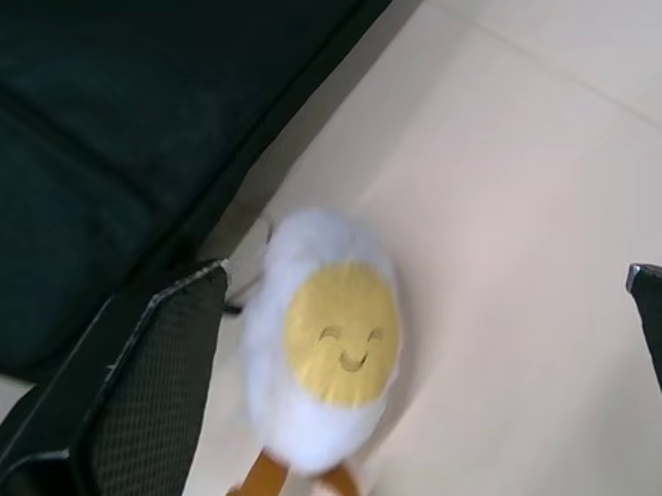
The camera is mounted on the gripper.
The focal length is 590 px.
Estimate the true distance between the spot at column 396, row 157 and the spot at column 339, row 121. [m] Round it.
0.03 meters
Is the spot at column 87, row 277 at a shallower depth than the spot at column 425, row 151?
Yes
what's the real distance the spot at column 444, row 130 to the spot at column 214, row 156
[m] Round it.
0.10 meters
Depth to the spot at column 339, row 121, please. [m] Round it.
0.27 meters
What depth would a depth sensor at the camera report for the spot at column 396, row 157, in m? Round it.
0.26 meters
